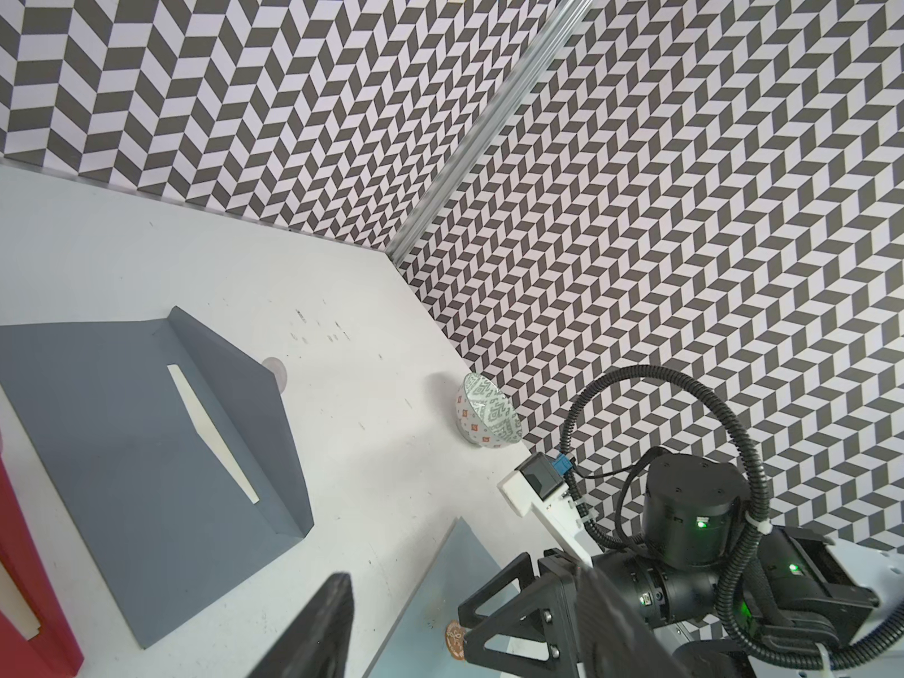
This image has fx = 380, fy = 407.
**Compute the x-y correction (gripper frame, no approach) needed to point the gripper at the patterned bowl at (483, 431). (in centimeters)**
right: 5.2 cm and down: 22.2 cm

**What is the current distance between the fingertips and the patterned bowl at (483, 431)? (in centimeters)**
42.4 cm

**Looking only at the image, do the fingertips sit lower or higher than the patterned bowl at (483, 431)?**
lower

